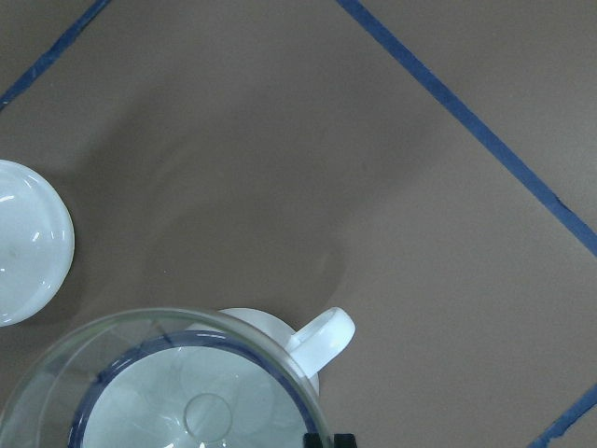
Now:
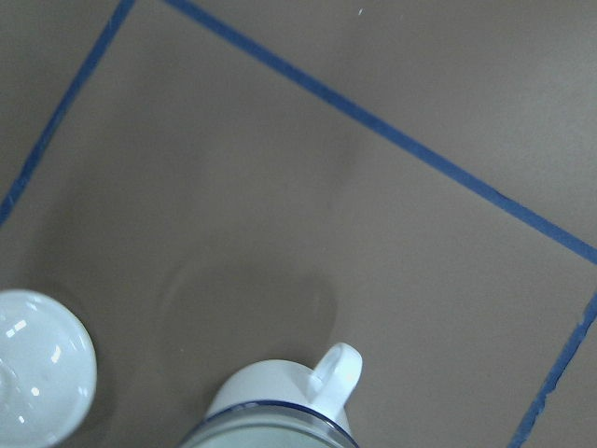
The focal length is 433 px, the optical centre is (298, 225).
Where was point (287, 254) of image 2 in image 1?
[305, 201]
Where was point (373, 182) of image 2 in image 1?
[422, 149]
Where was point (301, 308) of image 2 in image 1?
[304, 264]
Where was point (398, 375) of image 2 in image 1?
[388, 367]
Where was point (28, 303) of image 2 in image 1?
[21, 174]
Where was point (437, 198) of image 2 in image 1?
[487, 186]
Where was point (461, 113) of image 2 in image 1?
[542, 100]
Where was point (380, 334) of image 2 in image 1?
[380, 317]
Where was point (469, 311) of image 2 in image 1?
[487, 320]
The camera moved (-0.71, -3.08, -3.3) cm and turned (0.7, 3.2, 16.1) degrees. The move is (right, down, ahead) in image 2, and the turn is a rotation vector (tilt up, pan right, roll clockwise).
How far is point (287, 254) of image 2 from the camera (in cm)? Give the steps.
Same point in image 1: (305, 201)
Lens distortion: small
Without the rotation = (305, 201) rotated by (-0.7, -3.2, -16.1) degrees = (275, 209)
Disparity in y = 209 - 254 = -45 px
Pixels from centre = 209 - 225 = -16 px
Depth = (focal length * move down - pixels from centre * move ahead) / disparity = (433 * (-3.08) - (-16) * (-3.3)) / (-45) = (-1333.64 - 52.8) / (-45) = -1386.44 / (-45) = 30.8 cm
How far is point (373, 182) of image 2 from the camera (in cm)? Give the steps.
Same point in image 1: (422, 149)
Lens distortion: small
Without the rotation = (422, 149) rotated by (-0.7, -3.2, -16.1) degrees = (372, 128)
Disparity in y = 128 - 182 = -54 px
Pixels from centre = 128 - 225 = -97 px
Depth = (focal length * move down - pixels from centre * move ahead) / disparity = (433 * (-3.08) - (-97) * (-3.3)) / (-54) = (-1333.64 - 320.1) / (-54) = -1653.74 / (-54) = 30.6 cm
